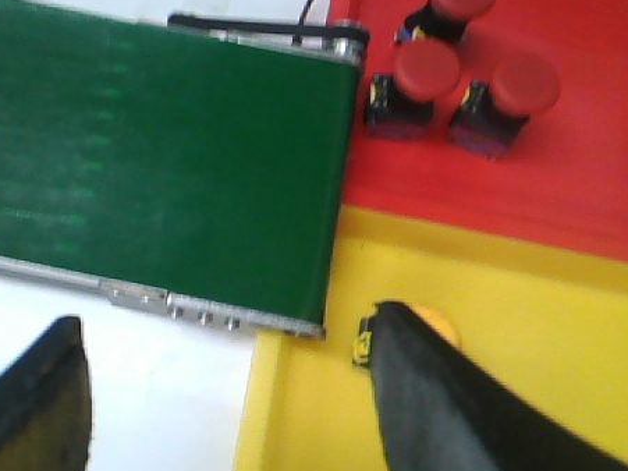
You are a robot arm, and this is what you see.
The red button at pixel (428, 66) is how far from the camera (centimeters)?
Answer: Maybe 37.3 cm.
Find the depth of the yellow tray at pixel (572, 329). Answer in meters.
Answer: Approximately 0.407 m.
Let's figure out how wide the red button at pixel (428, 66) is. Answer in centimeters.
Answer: Around 3.5 cm, I'd say.
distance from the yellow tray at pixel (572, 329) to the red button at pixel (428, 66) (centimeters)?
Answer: It's about 18.0 cm.
